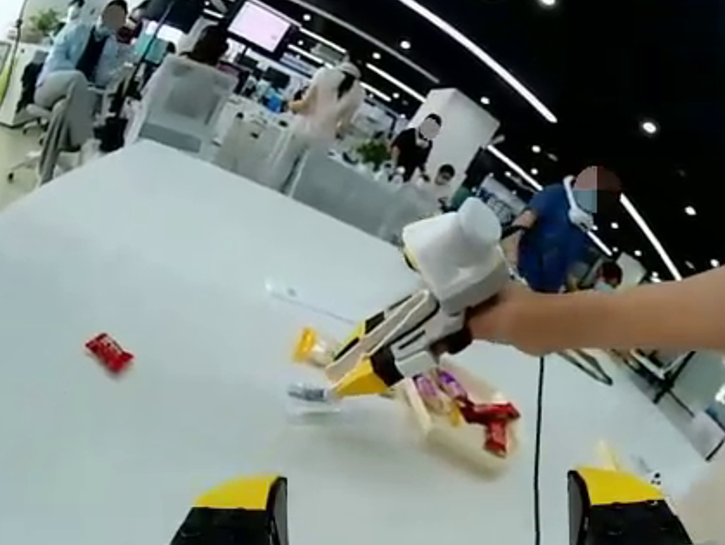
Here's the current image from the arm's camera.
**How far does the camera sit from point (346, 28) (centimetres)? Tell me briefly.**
Point (346, 28) has a depth from the camera of 503.6 cm.

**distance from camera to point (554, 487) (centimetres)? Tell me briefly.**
The z-distance from the camera to point (554, 487) is 41.6 cm.

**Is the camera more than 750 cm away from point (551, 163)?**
no

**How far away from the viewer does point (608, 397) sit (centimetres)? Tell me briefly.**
Point (608, 397) sits 101.0 cm from the camera.

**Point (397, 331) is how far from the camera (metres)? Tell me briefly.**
Point (397, 331) appears at a camera distance of 0.316 m.

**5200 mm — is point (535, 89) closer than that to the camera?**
yes

